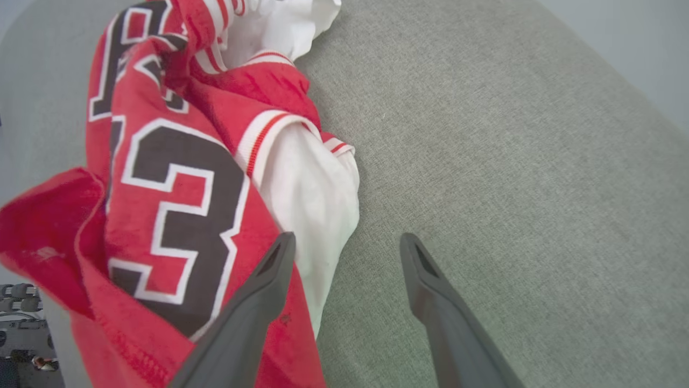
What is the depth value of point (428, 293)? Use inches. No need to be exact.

3 inches

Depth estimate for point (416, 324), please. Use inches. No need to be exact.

6 inches

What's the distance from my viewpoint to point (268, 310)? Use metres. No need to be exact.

0.08 metres

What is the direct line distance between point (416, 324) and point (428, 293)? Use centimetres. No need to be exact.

8 centimetres

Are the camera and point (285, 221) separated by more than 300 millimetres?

No

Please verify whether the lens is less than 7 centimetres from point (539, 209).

No

